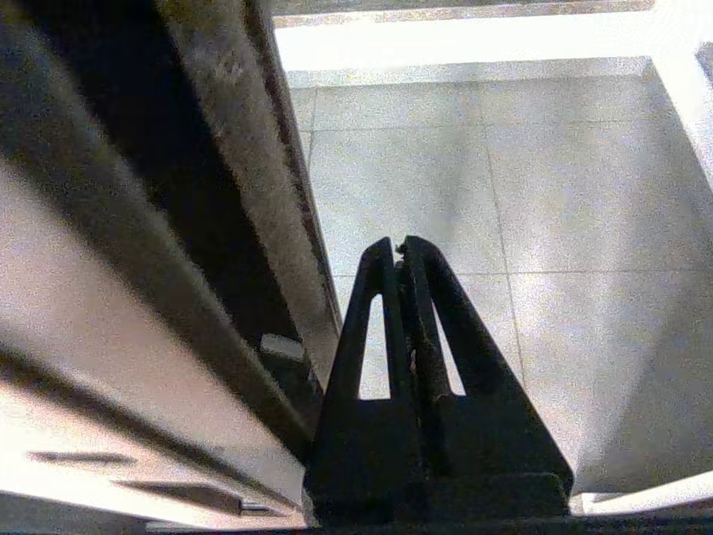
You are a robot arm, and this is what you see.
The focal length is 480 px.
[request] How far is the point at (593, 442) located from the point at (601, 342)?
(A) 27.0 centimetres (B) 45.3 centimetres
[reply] A
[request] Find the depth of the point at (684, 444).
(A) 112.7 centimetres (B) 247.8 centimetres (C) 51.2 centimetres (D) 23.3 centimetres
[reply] A
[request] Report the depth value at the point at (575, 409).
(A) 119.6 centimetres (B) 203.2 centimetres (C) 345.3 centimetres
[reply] A
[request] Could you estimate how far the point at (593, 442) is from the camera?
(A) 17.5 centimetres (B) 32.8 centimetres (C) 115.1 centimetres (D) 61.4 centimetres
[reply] C
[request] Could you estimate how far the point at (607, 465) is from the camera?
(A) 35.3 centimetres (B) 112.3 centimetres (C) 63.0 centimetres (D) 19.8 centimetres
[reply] B
